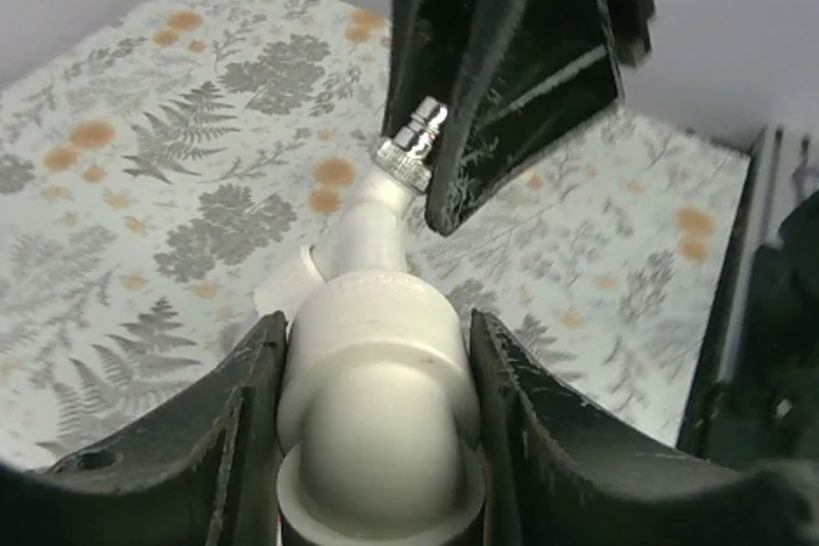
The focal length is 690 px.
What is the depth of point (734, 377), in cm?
55.0
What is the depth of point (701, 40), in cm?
75.7
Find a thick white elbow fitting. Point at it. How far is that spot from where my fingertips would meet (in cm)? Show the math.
Where the fingertips would meet: at (385, 335), depth: about 14.9 cm
Thick white elbow fitting: at (381, 482), depth: about 9.7 cm
Forward = object depth - fingertip depth = 9.7 - 14.9 = -5.2 cm
Right of the fingertips: about 0.0 cm
Down from the fingertips: about 1.4 cm
Straight-line distance = sqrt(forward^2 + right^2 + down^2) = sqrt((-5.2)^2 + 0.0^2 + 1.4^2) = 5.4 cm
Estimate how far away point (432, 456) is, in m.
0.100
